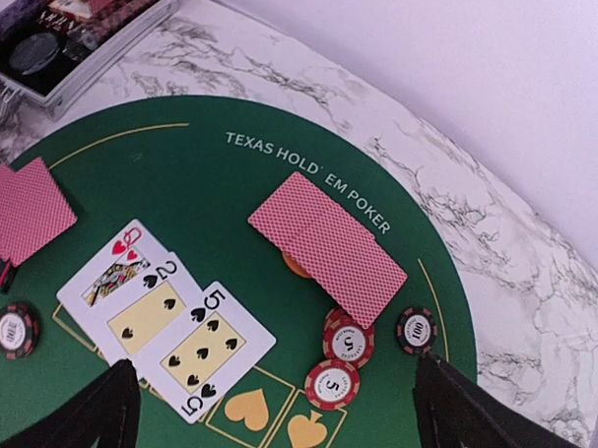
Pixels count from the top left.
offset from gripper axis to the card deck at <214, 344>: 43 mm left / 95 mm down.
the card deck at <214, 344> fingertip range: 144 mm.
